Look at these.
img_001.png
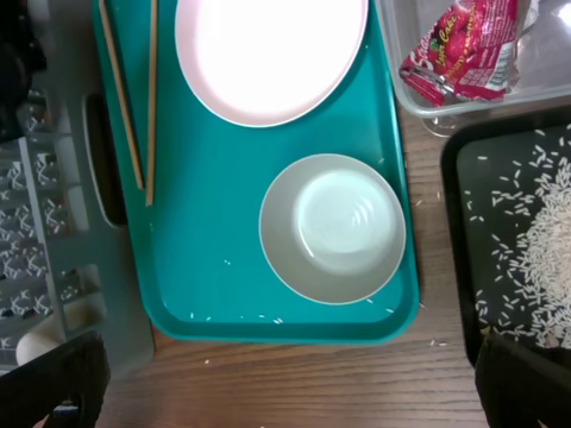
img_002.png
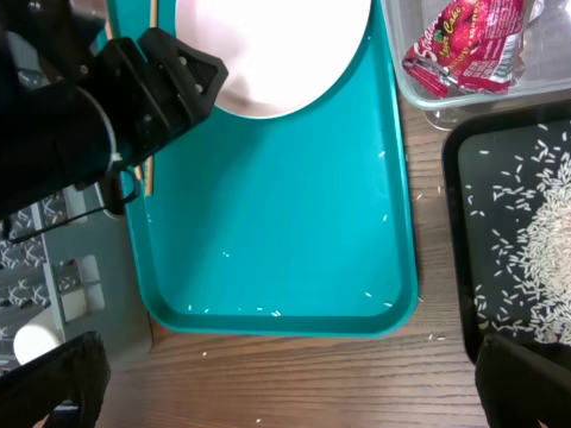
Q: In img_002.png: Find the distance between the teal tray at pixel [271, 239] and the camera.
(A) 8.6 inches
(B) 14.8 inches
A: B
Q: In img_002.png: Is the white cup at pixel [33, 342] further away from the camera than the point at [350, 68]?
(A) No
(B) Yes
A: B
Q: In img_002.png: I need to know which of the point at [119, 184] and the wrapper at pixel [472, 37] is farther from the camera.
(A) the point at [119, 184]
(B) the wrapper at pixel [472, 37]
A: A
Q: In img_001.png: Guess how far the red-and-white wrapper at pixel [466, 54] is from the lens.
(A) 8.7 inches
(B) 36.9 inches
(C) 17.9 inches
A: A
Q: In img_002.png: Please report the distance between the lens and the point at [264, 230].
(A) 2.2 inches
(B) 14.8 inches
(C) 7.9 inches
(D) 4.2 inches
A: B
